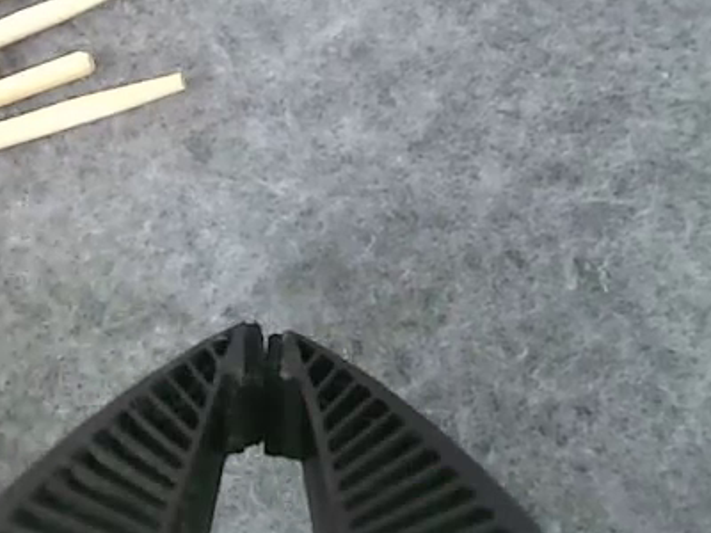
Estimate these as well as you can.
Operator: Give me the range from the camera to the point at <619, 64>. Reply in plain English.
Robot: The point at <619, 64> is at a depth of 166 mm.
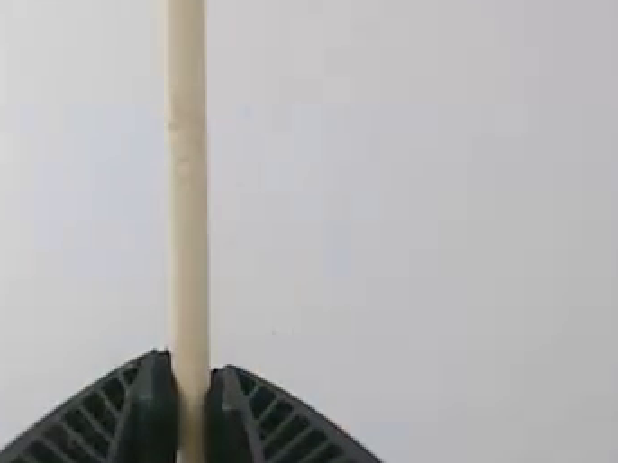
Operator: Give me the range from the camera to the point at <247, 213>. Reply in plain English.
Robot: The point at <247, 213> is at a depth of 400 mm.
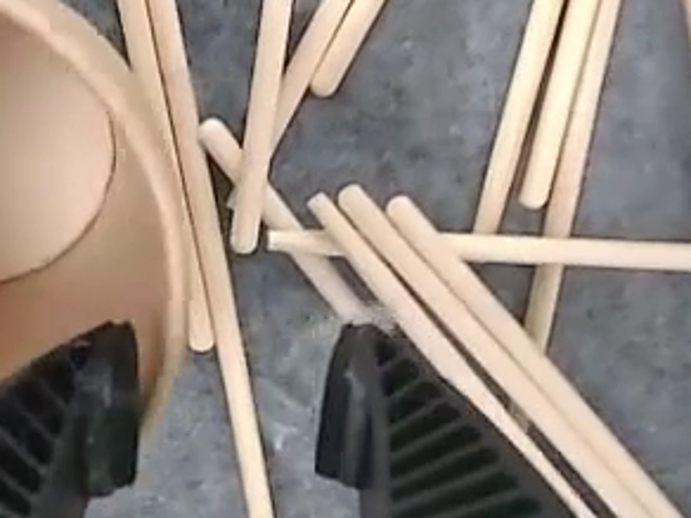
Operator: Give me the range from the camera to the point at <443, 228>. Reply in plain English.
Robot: The point at <443, 228> is at a depth of 235 mm.
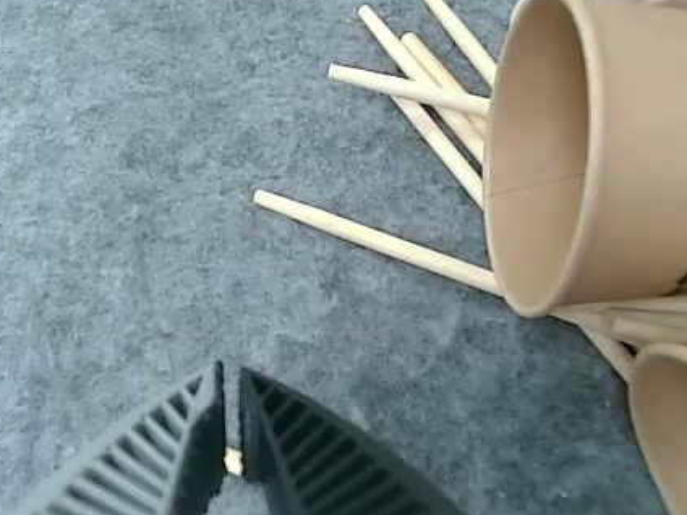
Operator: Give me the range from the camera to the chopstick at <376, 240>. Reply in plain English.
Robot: The chopstick at <376, 240> is at a depth of 211 mm.
